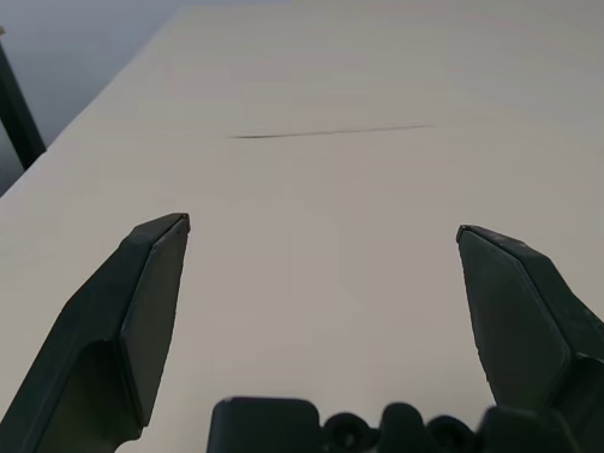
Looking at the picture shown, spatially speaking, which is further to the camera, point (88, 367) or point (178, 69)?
point (178, 69)

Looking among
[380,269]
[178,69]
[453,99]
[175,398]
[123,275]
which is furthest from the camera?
[178,69]

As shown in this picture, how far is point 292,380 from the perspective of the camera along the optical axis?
0.214m

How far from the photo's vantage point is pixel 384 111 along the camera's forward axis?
426mm

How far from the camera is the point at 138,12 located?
1.121 meters

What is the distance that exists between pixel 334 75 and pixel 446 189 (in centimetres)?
25.0

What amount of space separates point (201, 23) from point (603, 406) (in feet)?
2.774

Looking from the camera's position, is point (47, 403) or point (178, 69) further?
point (178, 69)

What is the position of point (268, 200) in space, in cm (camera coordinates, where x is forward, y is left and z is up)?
(33.4, 2.4, 1.9)

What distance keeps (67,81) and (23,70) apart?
13.0cm

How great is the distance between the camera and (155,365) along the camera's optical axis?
9.6 centimetres

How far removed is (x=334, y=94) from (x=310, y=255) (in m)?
0.245

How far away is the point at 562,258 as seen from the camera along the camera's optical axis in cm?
25.3

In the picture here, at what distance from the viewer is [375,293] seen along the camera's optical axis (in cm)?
25.0

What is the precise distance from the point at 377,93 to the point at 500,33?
0.212 m

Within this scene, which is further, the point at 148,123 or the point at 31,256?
the point at 148,123

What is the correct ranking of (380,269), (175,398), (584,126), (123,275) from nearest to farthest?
(123,275)
(175,398)
(380,269)
(584,126)

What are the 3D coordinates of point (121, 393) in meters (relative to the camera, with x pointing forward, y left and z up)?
(0.083, 0.032, -0.029)

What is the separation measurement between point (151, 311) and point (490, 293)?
7.2 cm

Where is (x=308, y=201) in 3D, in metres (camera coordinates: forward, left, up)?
(0.327, -0.004, 0.018)

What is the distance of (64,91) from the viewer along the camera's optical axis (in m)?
1.313

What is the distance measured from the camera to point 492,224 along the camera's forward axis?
0.929ft

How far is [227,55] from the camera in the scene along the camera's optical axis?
0.624 meters
